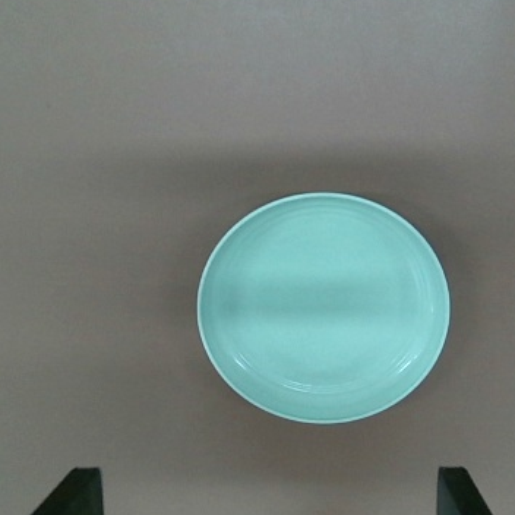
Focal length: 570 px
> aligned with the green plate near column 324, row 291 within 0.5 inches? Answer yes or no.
no
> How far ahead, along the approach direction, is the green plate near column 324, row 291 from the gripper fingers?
Around 11.7 inches forward.
